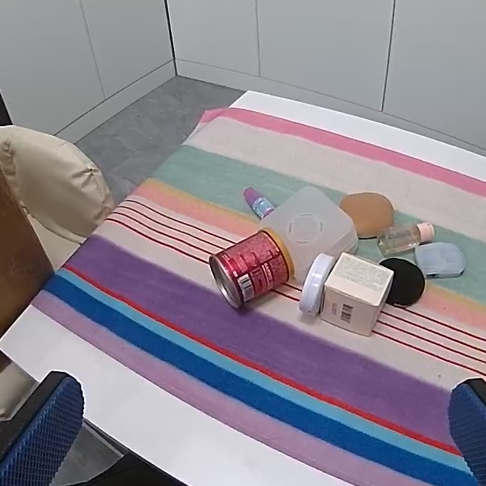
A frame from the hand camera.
| which farther the can vs the table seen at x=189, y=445 | The can. |
| width (the carton) | 5.4 cm. |
| straight-line distance the table to the can seen at x=251, y=267 | 16.4 cm. |
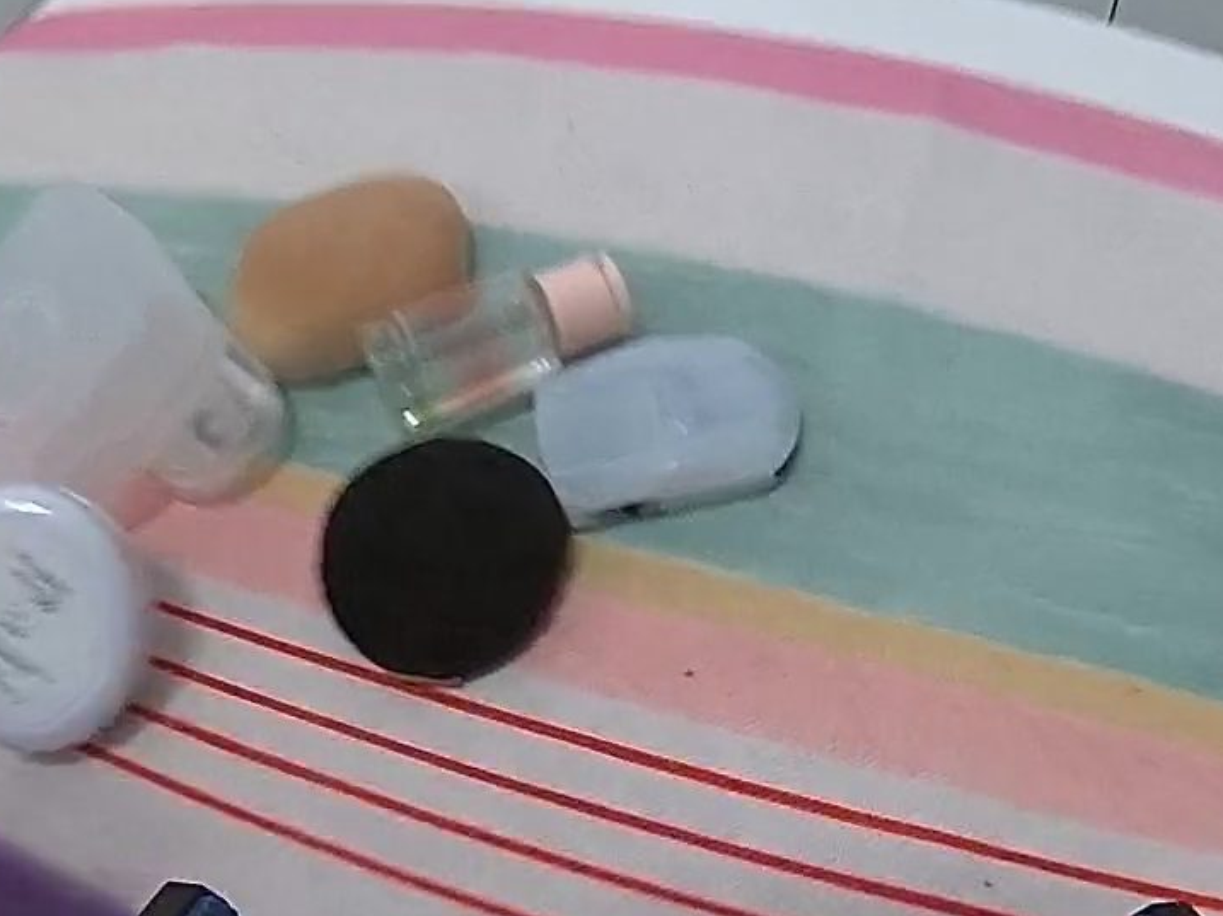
| which farther the pale blue case vs the striped cloth | The striped cloth. |
| straight-line distance the striped cloth seen at x=831, y=244 to the tan sponge seen at x=355, y=266 | 12.2 cm. |
